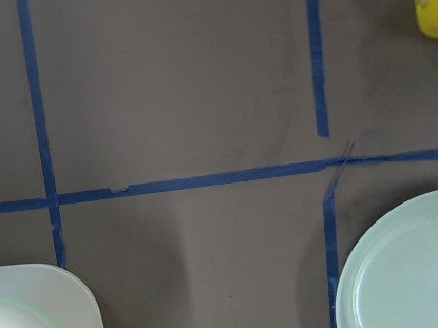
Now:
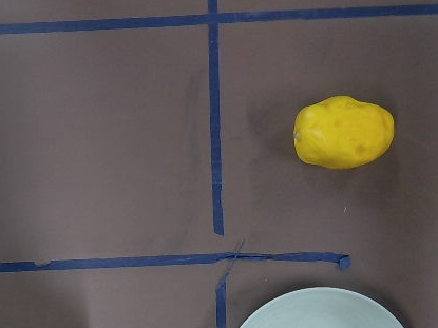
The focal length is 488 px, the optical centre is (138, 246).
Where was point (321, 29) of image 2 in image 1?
out of view
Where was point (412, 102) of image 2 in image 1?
out of view
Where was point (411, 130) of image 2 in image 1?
out of view
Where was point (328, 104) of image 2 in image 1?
out of view
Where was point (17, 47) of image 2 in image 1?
out of view
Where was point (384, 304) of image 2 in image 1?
out of view
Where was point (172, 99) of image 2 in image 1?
out of view
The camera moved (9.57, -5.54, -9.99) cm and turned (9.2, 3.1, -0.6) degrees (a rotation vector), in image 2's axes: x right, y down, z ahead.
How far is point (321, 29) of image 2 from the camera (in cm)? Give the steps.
Same point in image 1: out of view, so can't triangulate
Depth by eye: about 48.2 cm
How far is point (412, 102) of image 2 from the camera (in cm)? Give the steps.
Same point in image 1: out of view, so can't triangulate
Depth by eye: about 48.6 cm
